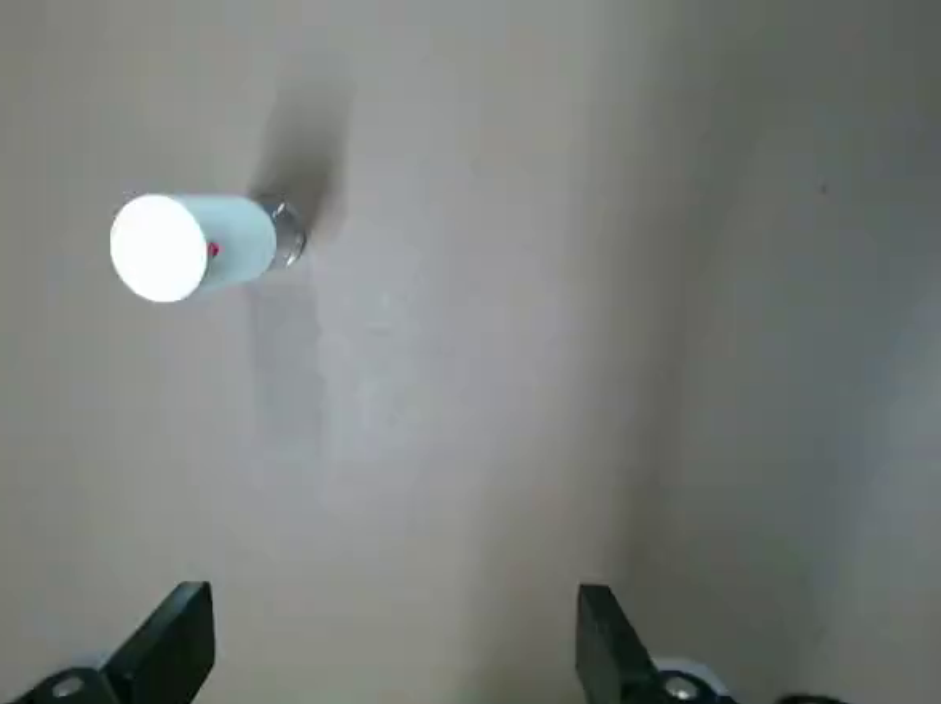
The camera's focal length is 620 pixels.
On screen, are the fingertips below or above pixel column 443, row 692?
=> In the photo, the fingertips are above pixel column 443, row 692.
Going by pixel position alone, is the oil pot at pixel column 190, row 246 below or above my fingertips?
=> In the 2D image, the oil pot at pixel column 190, row 246 is above the fingertips.
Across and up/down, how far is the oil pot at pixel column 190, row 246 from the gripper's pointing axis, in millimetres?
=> The gripper should go 132 mm to the left and 108 mm up.
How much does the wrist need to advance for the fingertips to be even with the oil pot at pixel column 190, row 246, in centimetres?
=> 20.7 cm or so.
